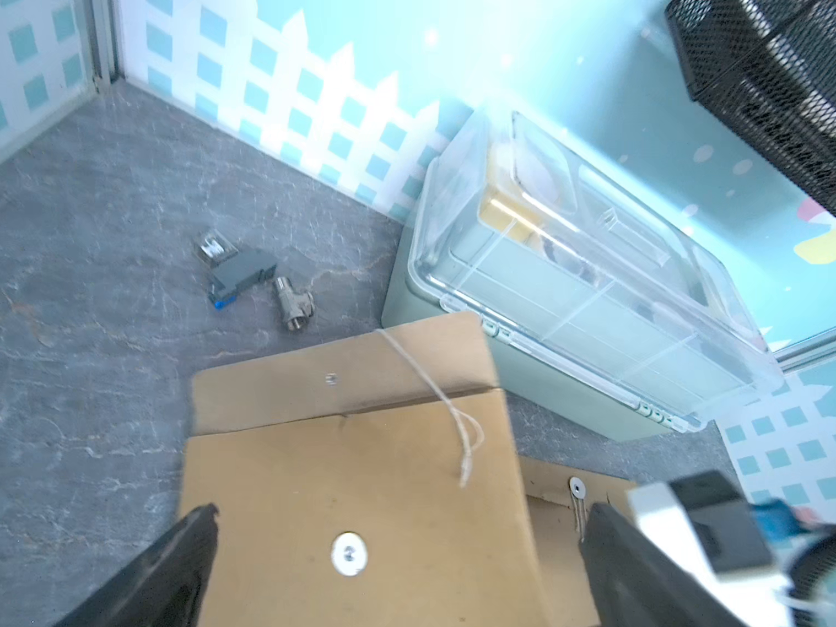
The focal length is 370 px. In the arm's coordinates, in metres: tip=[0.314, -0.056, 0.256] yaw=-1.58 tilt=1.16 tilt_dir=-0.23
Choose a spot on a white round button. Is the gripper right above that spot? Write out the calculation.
White round button: pixel (349, 552)
Where the gripper would land: (266, 582)
Offset right in the image ≈ 0.041 m
Offset up in the image ≈ 0.012 m
Image right, in the arm's axes = (cos(yaw), sin(yaw)) = (cos(-1.58), sin(-1.58)) = (-0.009, -1.000)
Image up, in the arm's axes = (-sin(yaw), cos(yaw)) = (1.000, -0.009)
Move = offset right · image right + offset up · image up = 0.041 · (-0.009, -1.000) + 0.012 · (1.000, -0.009) = (0.012, -0.041) m
New position = tip + move = (0.314, -0.056) + (0.012, -0.041) = (0.326, -0.097) m
Length of the move = √(0.012² + (-0.041)²) = 0.043 m
Lined up (within 0.02 m)? 0.043 ≥ 0.02, so no
